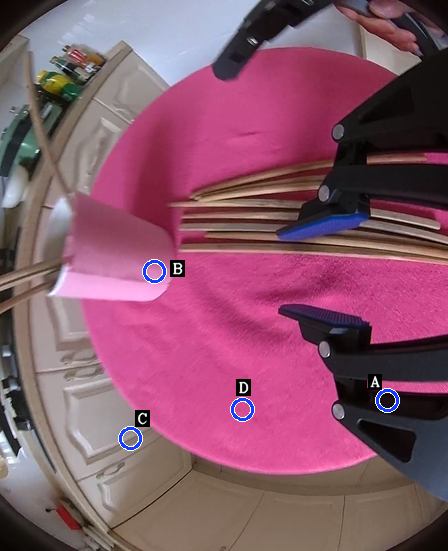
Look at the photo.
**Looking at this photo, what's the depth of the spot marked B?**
7.0 in

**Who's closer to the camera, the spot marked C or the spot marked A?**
The spot marked A

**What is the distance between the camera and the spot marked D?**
6.1 in

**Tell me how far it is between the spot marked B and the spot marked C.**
30.2 in

